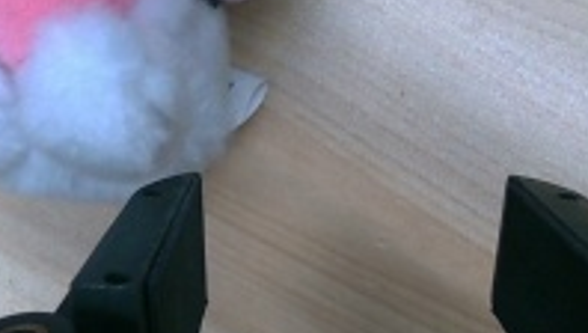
greater camera distance (pixel (182, 203), pixel (22, 227)):
Pixel (22, 227)
real distance pixel (185, 40) to pixel (426, 248):
3 inches
estimated depth of pixel (366, 209):
5 inches
